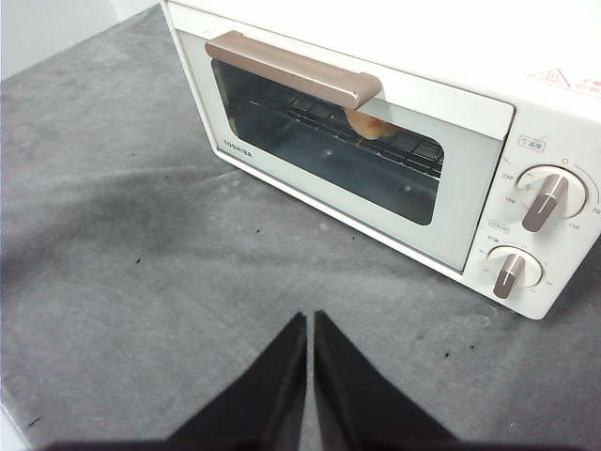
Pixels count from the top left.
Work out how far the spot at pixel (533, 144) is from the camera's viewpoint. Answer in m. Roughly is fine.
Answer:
It's about 0.22m away.
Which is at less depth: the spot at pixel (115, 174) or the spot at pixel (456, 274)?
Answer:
The spot at pixel (456, 274) is nearer.
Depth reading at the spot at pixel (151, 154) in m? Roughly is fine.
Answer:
Close to 0.53m.
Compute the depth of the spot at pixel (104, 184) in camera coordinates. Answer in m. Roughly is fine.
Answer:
Estimated at 0.50m.
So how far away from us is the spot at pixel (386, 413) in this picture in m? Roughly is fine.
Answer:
The camera is 0.07m from the spot at pixel (386, 413).
